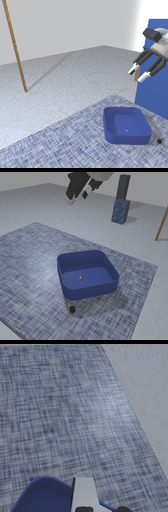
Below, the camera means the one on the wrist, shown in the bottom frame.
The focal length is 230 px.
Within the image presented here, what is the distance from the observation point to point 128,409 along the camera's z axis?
21.47 inches

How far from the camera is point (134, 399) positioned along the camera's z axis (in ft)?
5.641

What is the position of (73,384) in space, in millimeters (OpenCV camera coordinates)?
(-26, -108, 559)

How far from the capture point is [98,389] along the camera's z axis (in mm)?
563

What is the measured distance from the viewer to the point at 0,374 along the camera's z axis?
1.764 feet

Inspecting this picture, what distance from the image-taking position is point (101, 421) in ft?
1.677

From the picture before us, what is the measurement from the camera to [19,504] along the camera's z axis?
1.167 ft

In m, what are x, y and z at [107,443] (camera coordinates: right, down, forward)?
(0.051, 0.033, 0.483)

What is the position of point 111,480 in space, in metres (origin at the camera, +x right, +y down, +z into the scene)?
(0.054, 0.101, 0.440)

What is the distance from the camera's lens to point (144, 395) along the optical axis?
1759mm

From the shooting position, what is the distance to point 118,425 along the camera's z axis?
513 millimetres

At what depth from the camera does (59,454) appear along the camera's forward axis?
45.1 cm
